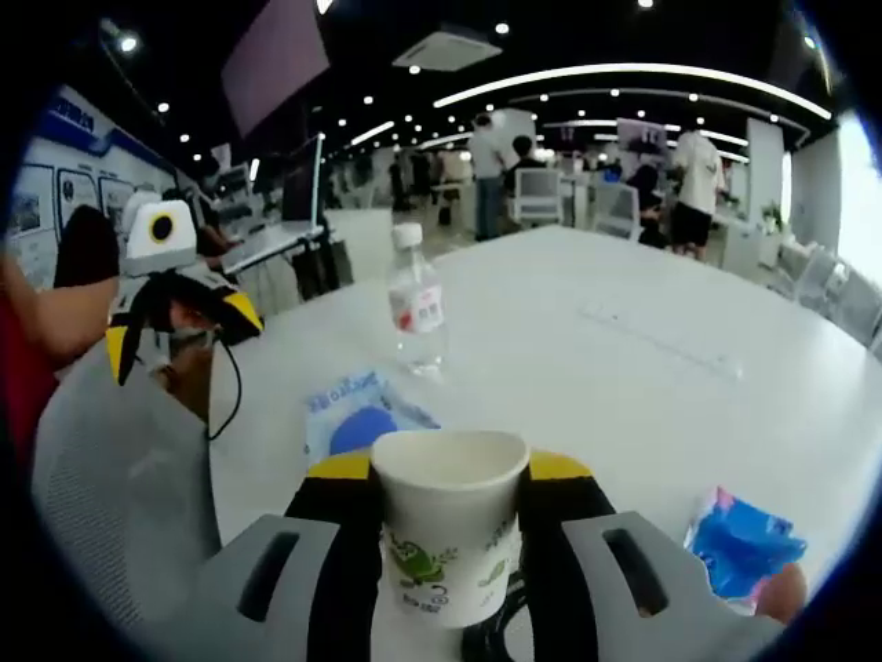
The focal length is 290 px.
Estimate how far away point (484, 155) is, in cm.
305.3
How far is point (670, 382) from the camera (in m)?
0.281
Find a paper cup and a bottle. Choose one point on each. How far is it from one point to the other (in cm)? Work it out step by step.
Paper cup: pixel (448, 483), depth ≈ 7.5 cm
Bottle: pixel (415, 286), depth ≈ 30.3 cm
Gap in the image plane ≈ 9.2 cm
Depth gap = 30.3 - 7.5 = 22.8 cm
Straight-line distance = √(gap in the image plane² + depth gap²) = √(9.2² + 22.8²) = 24.6 cm
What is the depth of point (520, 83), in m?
3.592
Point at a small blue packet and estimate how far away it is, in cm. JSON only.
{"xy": [360, 407], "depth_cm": 30.0}
